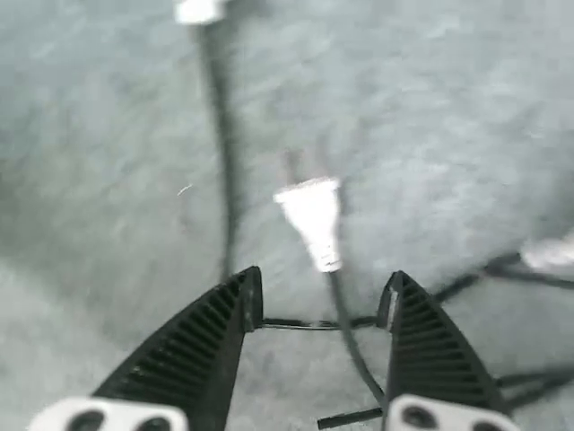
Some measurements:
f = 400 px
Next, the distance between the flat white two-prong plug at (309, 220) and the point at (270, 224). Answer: around 0.7 inches
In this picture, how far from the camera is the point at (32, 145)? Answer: around 7.2 inches
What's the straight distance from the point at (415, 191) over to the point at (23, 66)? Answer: around 6.6 inches
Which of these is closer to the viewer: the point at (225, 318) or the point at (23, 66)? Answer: the point at (225, 318)
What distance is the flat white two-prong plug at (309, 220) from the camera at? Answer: around 7.0 inches
